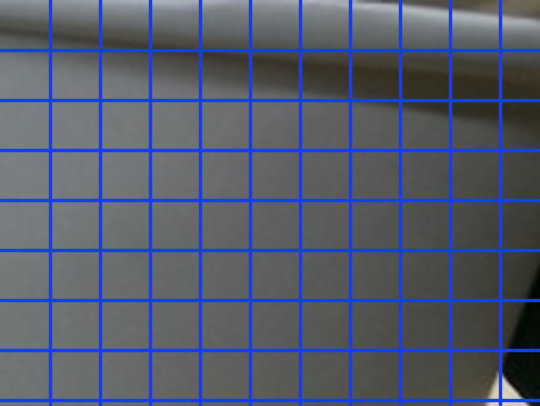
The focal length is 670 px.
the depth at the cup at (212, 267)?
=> 5.4 centimetres
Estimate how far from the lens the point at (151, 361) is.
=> 5.7 centimetres
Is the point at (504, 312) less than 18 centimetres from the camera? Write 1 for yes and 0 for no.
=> 1
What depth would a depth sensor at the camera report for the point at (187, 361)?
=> 5.7 centimetres
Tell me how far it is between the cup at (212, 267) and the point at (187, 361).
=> 0.9 centimetres
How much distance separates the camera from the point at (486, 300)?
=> 6.8 centimetres
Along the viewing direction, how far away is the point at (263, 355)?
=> 5.9 centimetres
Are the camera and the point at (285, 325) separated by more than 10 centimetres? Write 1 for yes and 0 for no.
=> 0
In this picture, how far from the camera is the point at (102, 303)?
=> 5.5 centimetres
